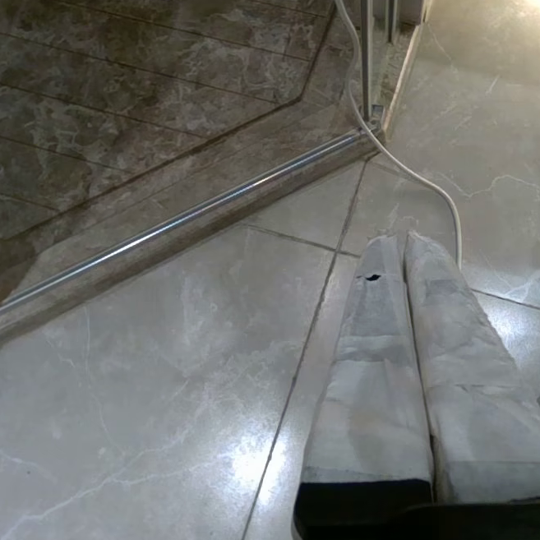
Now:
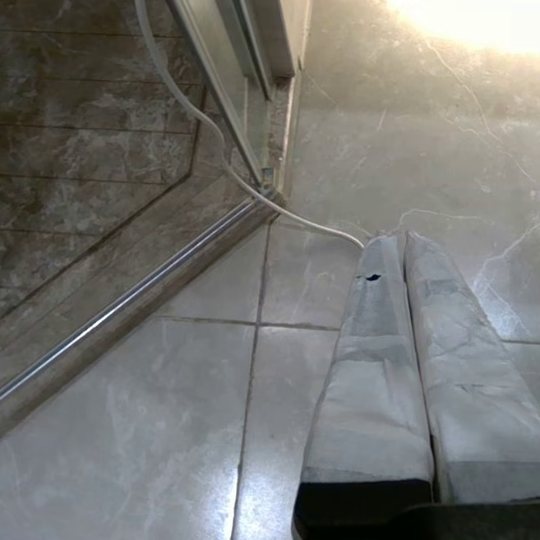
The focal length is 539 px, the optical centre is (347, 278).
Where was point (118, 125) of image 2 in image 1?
[242, 40]
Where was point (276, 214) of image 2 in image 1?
[375, 153]
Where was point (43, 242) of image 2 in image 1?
[152, 134]
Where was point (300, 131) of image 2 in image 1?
[412, 80]
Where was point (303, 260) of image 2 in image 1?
[391, 200]
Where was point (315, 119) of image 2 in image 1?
[428, 71]
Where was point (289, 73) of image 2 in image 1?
[415, 21]
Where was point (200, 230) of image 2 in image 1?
[302, 151]
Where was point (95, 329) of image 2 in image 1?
[188, 221]
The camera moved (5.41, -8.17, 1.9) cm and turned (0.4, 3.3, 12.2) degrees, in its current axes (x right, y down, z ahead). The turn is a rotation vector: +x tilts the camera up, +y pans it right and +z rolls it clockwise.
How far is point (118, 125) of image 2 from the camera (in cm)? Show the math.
In image 1: (242, 40)
Lens distortion: small
Without the rotation = (242, 40) rotated by (-0.4, -3.3, -12.2) degrees = (162, 72)
Parallax in y = 72 - 125 = -53 px
Pixels from centre = 72 - 278 = -206 px
Depth = (focal length * move down - pixels from centre * move ahead) / parallax = (539 * (-8.17) - (-206) * 1.9) / (-53) = (-4403.63 - (-391.4)) / (-53) = -4012.23 / (-53) = 75.7 cm
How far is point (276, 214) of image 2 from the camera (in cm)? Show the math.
In image 1: (375, 153)
Lens distortion: small
Without the rotation = (375, 153) rotated by (-0.4, -3.3, -12.2) degrees = (318, 157)
Parallax in y = 157 - 214 = -57 px
Pixels from centre = 157 - 278 = -121 px
Depth = (focal length * move down - pixels from centre * move ahead) / parallax = (539 * (-8.17) - (-121) * 1.9) / (-57) = (-4403.63 - (-229.9)) / (-57) = -4173.73 / (-57) = 73.2 cm
